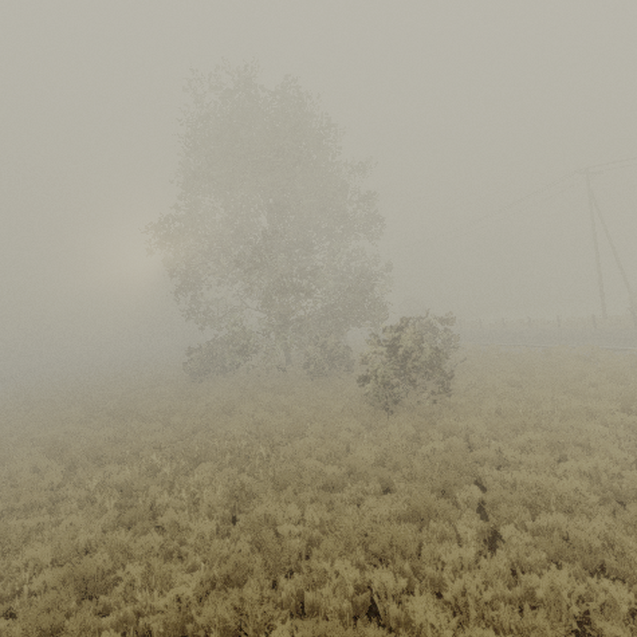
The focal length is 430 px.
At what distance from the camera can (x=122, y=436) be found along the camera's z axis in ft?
52.0

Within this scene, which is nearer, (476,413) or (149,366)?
(476,413)

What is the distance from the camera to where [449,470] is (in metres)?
9.65

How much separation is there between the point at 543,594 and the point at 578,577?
143 centimetres

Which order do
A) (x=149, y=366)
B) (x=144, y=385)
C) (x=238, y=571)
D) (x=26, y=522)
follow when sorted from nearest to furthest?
1. (x=238, y=571)
2. (x=26, y=522)
3. (x=144, y=385)
4. (x=149, y=366)

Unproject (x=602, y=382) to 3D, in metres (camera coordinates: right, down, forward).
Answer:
(9.62, 2.13, 15.99)

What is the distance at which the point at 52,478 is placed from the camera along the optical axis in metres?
11.3

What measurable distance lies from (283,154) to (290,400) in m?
13.7

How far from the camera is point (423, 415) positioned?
14562mm

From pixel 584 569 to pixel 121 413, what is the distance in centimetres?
1862

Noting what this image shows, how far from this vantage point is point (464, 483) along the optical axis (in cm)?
914

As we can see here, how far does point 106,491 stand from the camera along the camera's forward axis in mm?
9983

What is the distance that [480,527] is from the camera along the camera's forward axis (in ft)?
26.1

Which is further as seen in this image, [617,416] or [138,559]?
[617,416]

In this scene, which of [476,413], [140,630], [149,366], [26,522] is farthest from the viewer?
[149,366]

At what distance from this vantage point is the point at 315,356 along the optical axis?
2324cm

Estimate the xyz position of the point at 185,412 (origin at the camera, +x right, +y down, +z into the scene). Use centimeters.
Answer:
(-601, 415, 1901)

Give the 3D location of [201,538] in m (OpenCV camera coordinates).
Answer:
(-2.19, 4.03, 8.02)

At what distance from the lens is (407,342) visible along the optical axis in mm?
15579

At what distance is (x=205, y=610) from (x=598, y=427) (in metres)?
10.1

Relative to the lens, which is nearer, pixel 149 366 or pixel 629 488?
pixel 629 488
